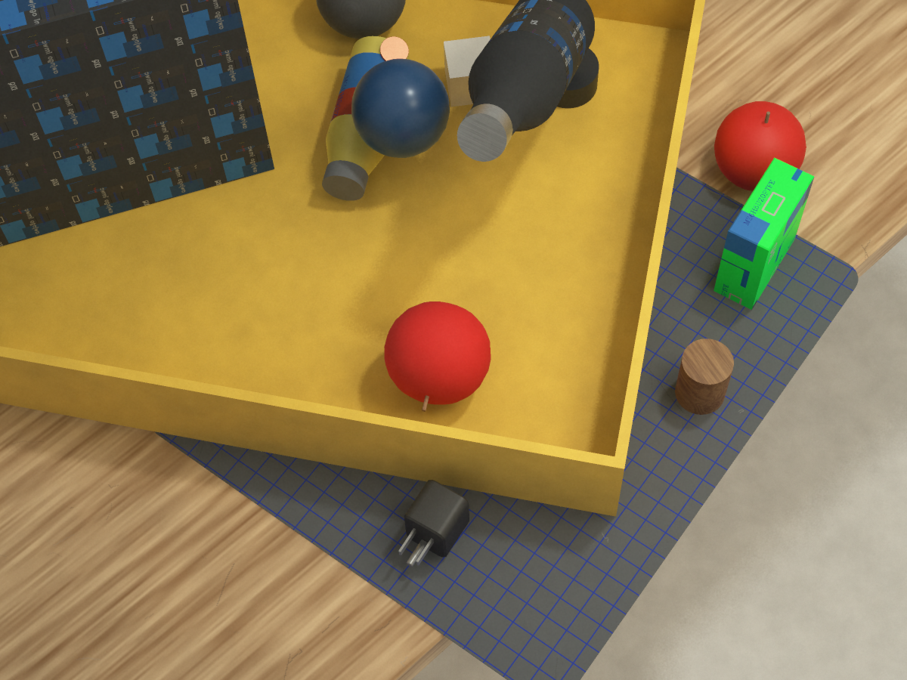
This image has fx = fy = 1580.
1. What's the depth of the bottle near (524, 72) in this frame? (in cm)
approx. 97.9 cm
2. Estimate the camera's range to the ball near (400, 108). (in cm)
approx. 104.2 cm
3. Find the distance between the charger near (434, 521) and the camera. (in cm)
approx. 96.3 cm
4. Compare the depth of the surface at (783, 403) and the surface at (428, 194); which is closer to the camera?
the surface at (428, 194)
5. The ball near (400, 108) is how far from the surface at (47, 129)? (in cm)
approx. 22.7 cm
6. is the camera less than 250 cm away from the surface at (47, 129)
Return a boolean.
true
